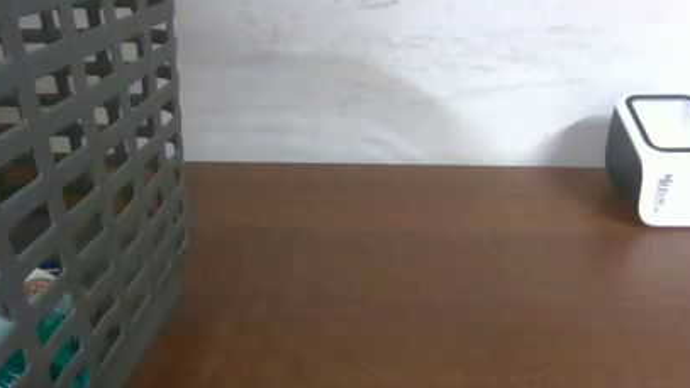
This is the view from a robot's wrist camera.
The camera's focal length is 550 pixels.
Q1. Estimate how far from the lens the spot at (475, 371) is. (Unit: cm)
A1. roughly 33.8 centimetres

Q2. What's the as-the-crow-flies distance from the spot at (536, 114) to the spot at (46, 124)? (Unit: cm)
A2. roughly 50.1 centimetres

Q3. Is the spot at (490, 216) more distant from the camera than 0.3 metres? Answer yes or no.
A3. yes

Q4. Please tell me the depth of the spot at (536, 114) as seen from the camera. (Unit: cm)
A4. roughly 59.8 centimetres

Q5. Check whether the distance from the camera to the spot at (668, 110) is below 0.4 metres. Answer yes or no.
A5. no

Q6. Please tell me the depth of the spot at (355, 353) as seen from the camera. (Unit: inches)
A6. roughly 14.1 inches

